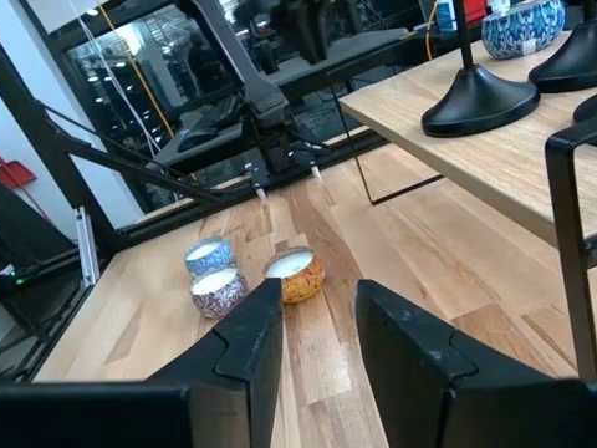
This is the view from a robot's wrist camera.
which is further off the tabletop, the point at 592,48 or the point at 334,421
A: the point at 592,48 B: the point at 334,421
A: the point at 592,48

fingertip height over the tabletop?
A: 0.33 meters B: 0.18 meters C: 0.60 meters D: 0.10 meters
B: 0.18 meters

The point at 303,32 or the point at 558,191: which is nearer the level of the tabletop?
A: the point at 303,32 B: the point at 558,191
B: the point at 558,191

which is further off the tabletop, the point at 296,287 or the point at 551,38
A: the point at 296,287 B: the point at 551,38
B: the point at 551,38

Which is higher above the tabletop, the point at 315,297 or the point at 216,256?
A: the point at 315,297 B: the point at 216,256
B: the point at 216,256

